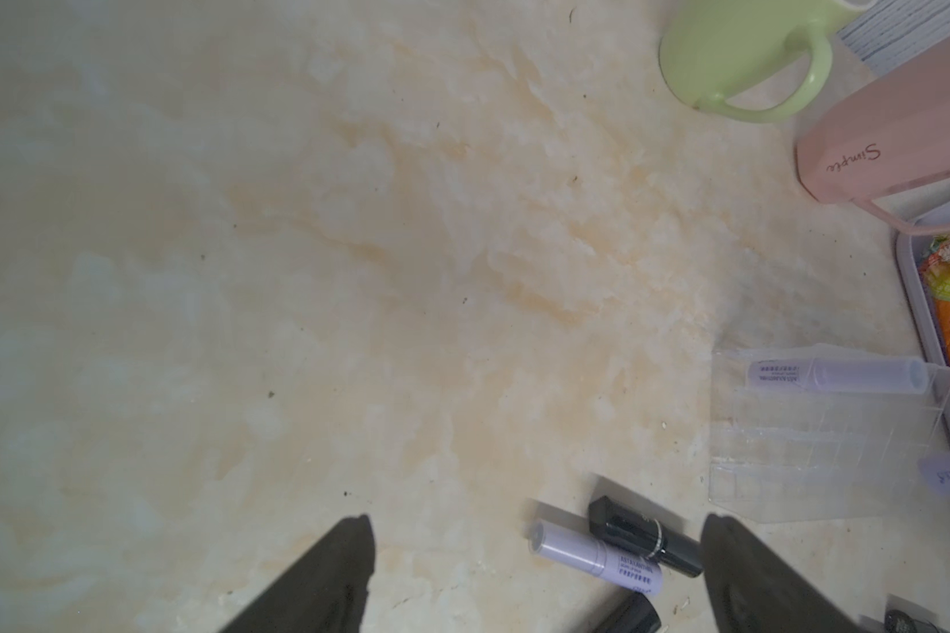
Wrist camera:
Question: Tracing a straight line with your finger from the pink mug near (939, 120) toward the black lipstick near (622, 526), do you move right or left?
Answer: left

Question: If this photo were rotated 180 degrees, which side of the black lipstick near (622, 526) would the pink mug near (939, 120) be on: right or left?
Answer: left

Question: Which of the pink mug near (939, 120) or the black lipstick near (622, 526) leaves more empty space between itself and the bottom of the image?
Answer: the pink mug

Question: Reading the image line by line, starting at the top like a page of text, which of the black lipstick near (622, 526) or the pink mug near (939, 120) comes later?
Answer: the black lipstick

